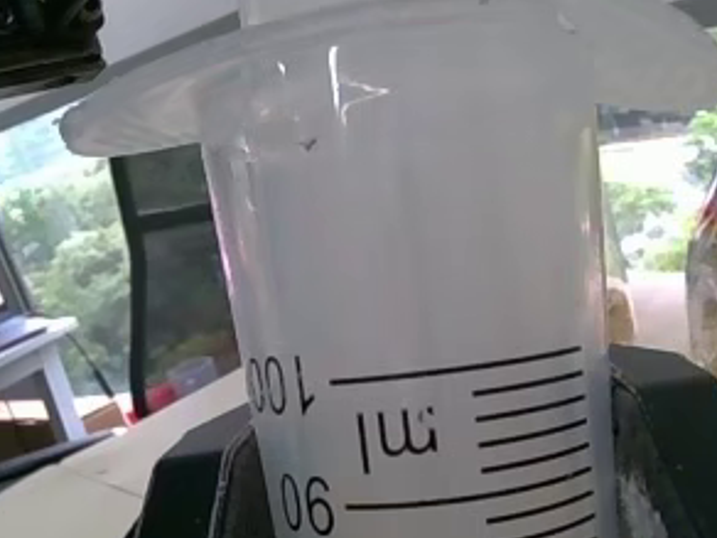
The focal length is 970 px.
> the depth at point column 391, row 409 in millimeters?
Depth: 76 mm.
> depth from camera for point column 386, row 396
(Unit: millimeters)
The depth is 76 mm.
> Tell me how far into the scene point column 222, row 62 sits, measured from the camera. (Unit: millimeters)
Approximately 81 mm.
